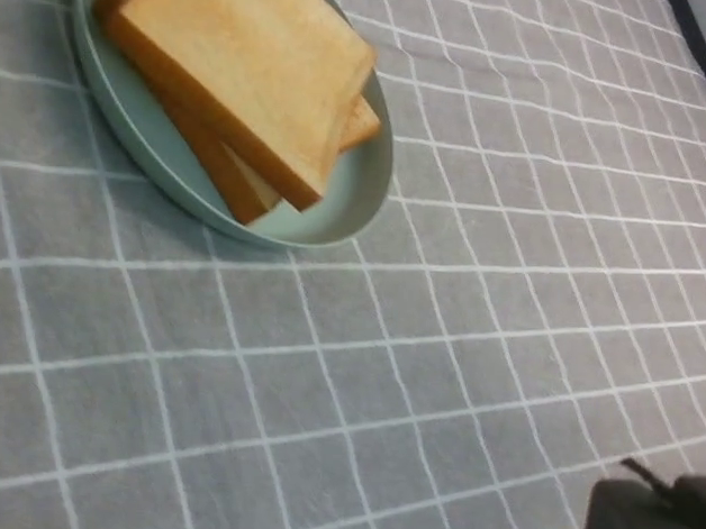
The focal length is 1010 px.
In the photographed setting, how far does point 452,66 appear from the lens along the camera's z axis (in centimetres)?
65.3

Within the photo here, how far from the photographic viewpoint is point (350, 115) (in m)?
0.51

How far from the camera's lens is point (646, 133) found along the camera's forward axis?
834 millimetres

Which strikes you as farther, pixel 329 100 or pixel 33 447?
pixel 329 100

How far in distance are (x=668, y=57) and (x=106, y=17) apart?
0.64 meters

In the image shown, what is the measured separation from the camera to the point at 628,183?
2.540 feet

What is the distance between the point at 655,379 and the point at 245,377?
0.36m

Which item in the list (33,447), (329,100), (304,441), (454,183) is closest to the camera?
(33,447)

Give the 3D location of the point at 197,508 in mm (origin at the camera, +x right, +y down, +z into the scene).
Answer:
(-59, 93, 382)

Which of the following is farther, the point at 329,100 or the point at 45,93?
the point at 329,100

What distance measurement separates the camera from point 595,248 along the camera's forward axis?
697 mm

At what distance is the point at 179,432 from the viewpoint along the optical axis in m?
0.39

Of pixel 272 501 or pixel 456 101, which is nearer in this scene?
pixel 272 501

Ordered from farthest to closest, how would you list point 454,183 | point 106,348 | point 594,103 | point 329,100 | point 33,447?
point 594,103 → point 454,183 → point 329,100 → point 106,348 → point 33,447

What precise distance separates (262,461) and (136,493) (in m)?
0.07

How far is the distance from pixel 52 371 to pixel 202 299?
83mm

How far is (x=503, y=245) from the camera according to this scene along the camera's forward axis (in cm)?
61.5

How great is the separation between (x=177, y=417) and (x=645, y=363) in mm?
393

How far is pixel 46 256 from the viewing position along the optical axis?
14.80 inches

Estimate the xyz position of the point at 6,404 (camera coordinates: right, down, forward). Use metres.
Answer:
(-0.120, 0.049, 0.341)

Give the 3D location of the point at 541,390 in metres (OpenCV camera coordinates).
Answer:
(0.106, 0.072, 0.586)

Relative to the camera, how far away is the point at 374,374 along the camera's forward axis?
48.7 cm

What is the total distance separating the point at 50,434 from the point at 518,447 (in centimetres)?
28.1
